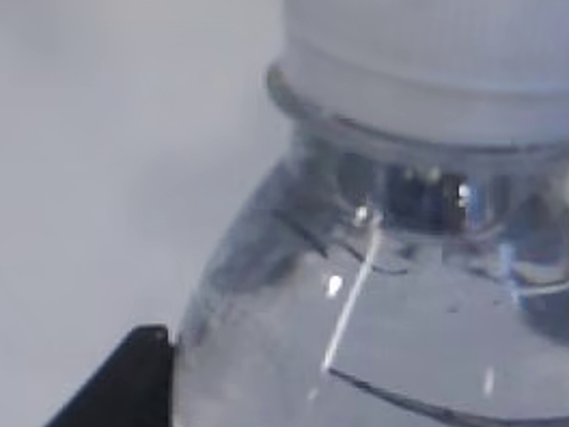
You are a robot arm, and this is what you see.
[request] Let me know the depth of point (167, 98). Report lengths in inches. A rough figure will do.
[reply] 14 inches, roughly.
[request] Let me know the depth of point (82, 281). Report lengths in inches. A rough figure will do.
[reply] 14 inches, roughly.
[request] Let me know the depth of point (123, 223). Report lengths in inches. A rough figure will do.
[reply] 14 inches, roughly.
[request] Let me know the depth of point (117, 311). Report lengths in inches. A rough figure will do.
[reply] 14 inches, roughly.
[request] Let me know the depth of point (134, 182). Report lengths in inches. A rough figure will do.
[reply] 14 inches, roughly.
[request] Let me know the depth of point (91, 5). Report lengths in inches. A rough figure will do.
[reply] 15 inches, roughly.
